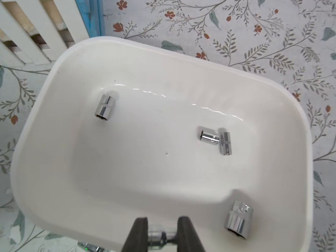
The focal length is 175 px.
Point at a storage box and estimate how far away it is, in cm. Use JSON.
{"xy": [292, 124], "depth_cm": 18.8}
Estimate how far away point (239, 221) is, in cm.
19.1
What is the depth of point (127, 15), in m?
0.255
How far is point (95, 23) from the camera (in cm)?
19.6
